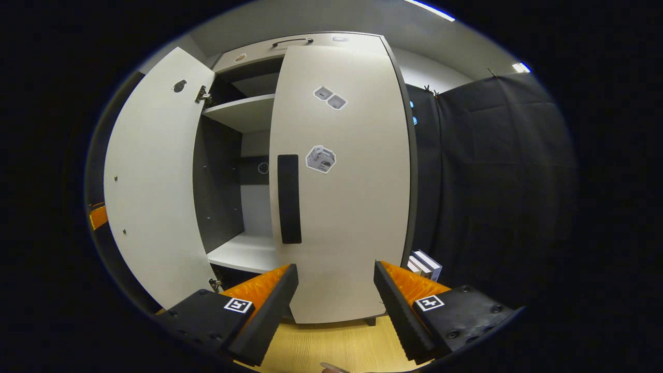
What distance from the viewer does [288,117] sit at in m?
0.262

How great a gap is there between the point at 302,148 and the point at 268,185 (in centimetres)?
33.9

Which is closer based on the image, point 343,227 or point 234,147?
point 343,227

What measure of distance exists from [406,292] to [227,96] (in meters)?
0.656

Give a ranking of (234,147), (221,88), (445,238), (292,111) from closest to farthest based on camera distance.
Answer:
(292,111)
(221,88)
(234,147)
(445,238)

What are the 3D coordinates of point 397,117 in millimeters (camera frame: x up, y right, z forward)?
(161, 125, 274)

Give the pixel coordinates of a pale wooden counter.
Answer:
(331, 342)

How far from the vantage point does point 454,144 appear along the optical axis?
0.808m

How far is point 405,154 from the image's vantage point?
0.922ft

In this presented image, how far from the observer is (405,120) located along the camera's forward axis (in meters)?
0.276

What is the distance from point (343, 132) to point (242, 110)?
0.299 meters

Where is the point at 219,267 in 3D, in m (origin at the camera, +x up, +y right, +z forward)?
(-0.263, -0.341, 0.361)

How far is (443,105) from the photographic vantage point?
0.839 metres

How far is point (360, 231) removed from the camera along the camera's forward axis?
0.288 m

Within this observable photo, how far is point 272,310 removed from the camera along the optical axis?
7.1 cm

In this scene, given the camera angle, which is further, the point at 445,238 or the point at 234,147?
the point at 445,238

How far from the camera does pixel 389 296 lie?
88 mm

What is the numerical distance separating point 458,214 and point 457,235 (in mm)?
151
